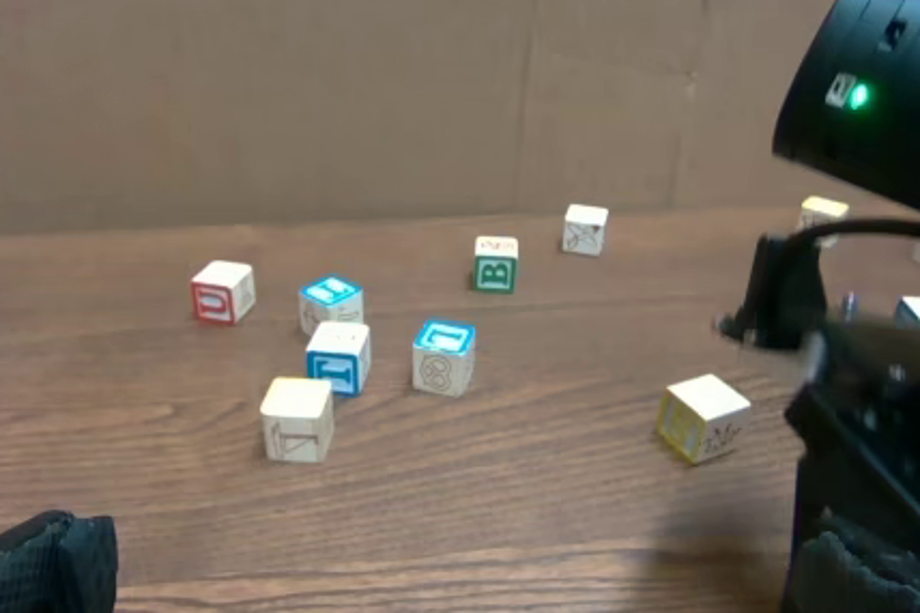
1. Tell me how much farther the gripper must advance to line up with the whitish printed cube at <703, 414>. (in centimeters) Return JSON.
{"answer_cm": 21.3}
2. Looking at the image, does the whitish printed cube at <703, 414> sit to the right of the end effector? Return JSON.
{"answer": true}
